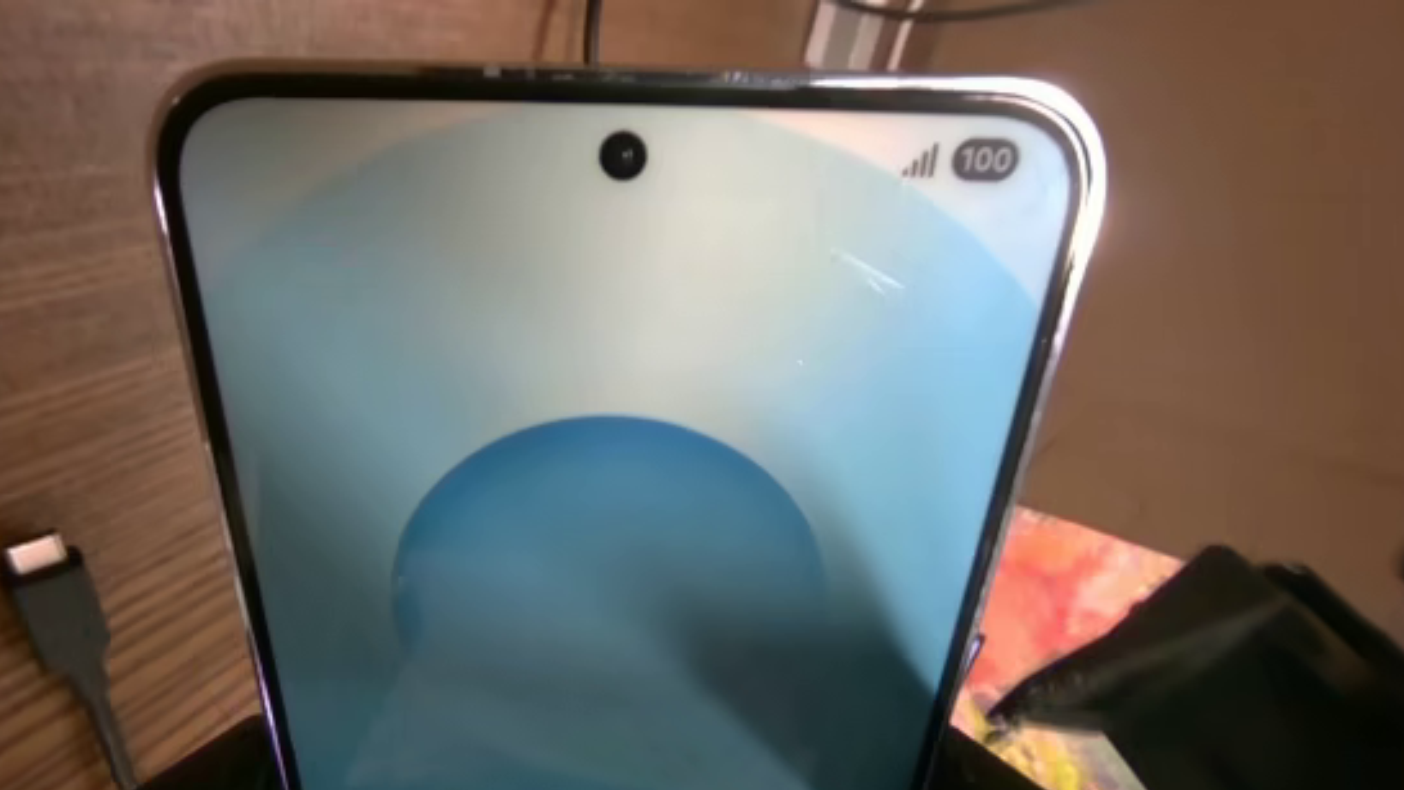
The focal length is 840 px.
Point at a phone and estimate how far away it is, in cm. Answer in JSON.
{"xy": [623, 320], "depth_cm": 6.6}
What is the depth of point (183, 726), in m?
0.194
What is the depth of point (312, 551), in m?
0.074
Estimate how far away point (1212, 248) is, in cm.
70.7
